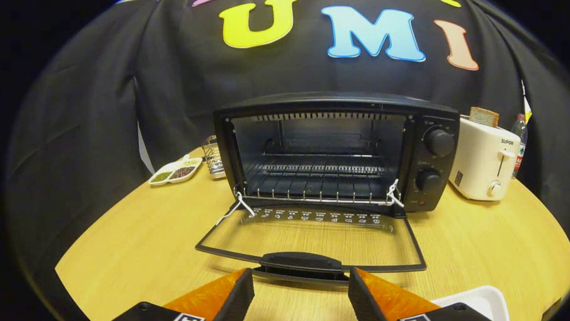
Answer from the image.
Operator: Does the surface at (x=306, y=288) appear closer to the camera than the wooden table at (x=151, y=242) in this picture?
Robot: yes
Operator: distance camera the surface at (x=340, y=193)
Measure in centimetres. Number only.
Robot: 28
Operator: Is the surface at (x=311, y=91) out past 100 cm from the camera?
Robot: no
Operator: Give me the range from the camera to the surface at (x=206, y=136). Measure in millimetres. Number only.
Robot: 806
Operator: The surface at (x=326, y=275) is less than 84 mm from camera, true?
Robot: no
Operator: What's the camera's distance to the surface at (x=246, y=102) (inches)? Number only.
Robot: 11
